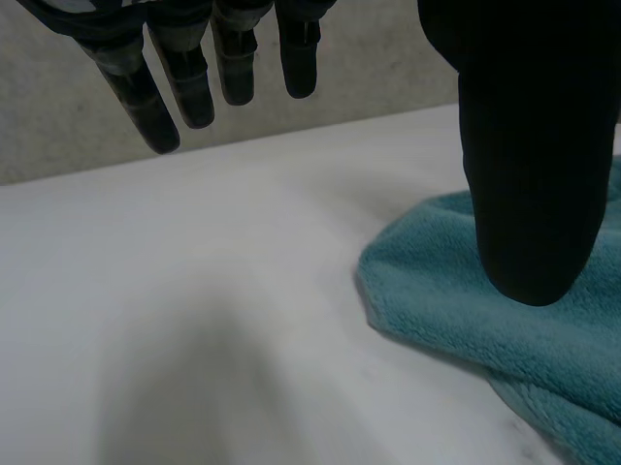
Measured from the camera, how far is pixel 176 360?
0.270 meters

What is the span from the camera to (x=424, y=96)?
2.961 feet

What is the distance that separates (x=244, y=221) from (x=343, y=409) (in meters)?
0.271

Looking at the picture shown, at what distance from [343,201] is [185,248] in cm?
20.1

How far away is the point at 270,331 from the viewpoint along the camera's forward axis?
29.2 centimetres

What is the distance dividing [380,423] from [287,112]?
2.152ft

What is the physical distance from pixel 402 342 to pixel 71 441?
21.8cm

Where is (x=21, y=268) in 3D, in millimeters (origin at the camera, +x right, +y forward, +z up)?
(-295, 385, -34)

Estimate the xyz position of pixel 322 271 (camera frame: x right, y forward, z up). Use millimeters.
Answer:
(10, 355, -34)

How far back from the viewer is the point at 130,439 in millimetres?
220

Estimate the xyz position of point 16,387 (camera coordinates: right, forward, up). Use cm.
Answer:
(-20.0, 25.6, -10.3)

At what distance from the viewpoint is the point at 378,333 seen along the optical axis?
11.19 inches

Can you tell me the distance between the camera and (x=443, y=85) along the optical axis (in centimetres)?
91.6

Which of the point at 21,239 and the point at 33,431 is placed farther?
the point at 21,239

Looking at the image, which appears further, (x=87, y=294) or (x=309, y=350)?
(x=87, y=294)

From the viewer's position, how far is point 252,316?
0.307 meters

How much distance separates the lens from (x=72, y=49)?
570 mm

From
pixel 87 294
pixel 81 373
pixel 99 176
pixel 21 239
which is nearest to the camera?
pixel 81 373

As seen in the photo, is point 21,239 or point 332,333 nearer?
point 332,333

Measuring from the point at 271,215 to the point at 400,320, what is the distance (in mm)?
233

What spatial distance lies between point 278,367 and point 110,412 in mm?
108

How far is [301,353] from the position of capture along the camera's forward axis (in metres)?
0.271

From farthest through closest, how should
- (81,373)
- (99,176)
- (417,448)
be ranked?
(99,176) → (81,373) → (417,448)
